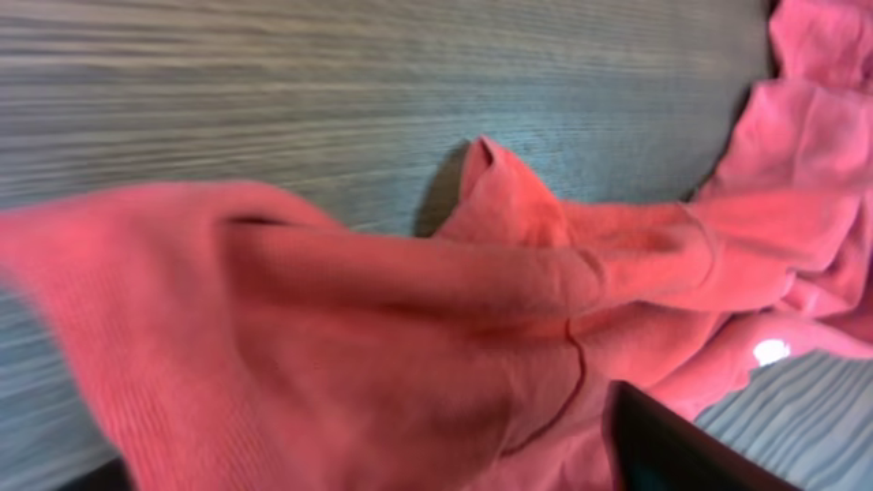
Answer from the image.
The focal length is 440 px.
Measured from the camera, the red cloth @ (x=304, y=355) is 11 centimeters away.
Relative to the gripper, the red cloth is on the left.
